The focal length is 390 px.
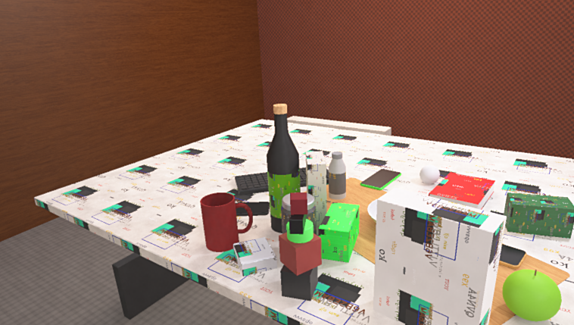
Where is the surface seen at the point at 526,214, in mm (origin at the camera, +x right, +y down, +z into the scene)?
(531, 114, 866)

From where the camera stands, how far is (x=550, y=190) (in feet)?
3.56

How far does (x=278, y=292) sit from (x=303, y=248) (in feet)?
0.38

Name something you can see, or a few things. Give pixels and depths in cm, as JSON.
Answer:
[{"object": "box", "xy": [316, 183], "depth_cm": 86.4}, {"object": "ball", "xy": [429, 174], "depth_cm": 113.7}, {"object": "phone", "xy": [380, 179], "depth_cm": 119.5}, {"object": "book", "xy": [464, 190], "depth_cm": 103.4}]

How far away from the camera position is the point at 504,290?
25.08 inches

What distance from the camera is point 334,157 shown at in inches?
41.86

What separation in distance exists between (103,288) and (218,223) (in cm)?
173.6

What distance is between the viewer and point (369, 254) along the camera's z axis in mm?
831

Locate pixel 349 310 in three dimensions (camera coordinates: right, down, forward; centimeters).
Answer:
(10.8, 25.6, 67.6)

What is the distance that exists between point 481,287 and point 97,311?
2.05m

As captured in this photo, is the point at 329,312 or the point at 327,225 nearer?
the point at 329,312

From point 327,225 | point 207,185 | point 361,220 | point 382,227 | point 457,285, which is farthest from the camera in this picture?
point 207,185

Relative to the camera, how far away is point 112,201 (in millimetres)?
1155

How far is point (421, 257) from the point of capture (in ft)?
1.89

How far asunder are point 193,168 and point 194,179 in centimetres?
11.3

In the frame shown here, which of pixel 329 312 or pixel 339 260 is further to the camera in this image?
pixel 339 260

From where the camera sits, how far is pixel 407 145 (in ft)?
5.02

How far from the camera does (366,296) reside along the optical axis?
707 mm
